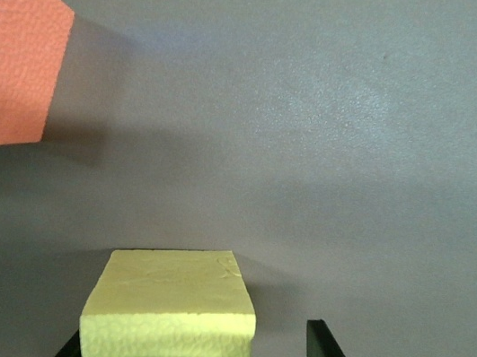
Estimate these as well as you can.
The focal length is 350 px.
Operator: how far is the orange block at (4, 32) off the gripper centerline, left or right? Roughly is fine.
Robot: left 61 millimeters
Operator: how far is the yellow foam cube at (169, 319) off the gripper centerline, left or right? Roughly is fine.
Robot: left 8 millimeters
Operator: Seen from my wrist camera, is the orange block at (4, 32) above or below my line, and how far? Roughly is fine.
Robot: up 119 millimeters
Operator: up or down in the picture so the gripper points at the yellow foam cube at (169, 319)
Robot: up
